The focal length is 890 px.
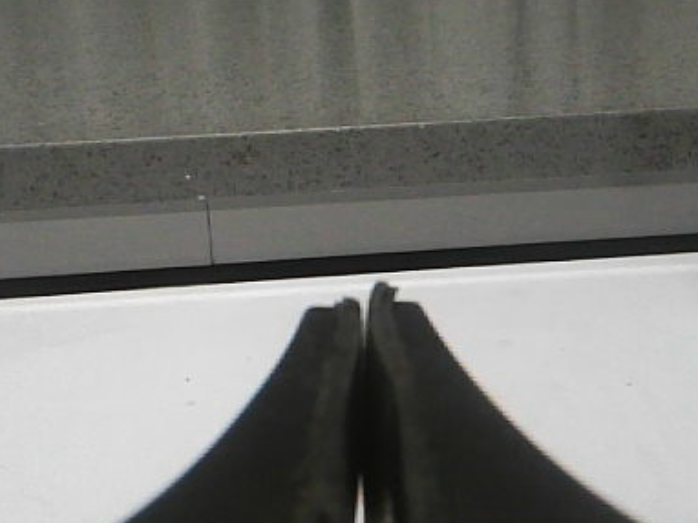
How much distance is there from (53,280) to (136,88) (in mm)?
134

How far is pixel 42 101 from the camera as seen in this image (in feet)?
1.869

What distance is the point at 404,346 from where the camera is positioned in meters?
0.108

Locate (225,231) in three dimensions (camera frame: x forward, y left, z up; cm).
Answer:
(54.2, 7.4, 1.8)

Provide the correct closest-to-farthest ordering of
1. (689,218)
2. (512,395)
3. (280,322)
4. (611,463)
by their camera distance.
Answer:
(611,463), (512,395), (280,322), (689,218)

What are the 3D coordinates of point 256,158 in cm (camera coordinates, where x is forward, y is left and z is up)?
(50.5, 5.2, 5.8)

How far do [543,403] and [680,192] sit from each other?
0.178 meters

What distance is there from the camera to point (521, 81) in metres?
0.563

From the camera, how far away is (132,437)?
42.6 cm

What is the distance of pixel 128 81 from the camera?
1.983 ft

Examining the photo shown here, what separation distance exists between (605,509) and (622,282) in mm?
472

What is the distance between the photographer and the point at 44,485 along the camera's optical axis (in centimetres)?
40.1

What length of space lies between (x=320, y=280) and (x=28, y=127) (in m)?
0.195

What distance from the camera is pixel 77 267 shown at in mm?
550

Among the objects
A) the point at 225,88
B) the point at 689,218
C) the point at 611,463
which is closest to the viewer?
the point at 611,463

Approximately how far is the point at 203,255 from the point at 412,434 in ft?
1.556

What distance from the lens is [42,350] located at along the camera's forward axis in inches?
19.44

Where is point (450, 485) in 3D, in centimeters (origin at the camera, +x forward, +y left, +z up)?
(7.7, -0.8, -1.8)

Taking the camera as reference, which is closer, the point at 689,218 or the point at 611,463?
the point at 611,463

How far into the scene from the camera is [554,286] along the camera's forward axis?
0.524 m

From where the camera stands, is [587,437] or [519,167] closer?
[587,437]

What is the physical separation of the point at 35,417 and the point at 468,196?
0.266m

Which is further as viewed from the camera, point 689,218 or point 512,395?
point 689,218
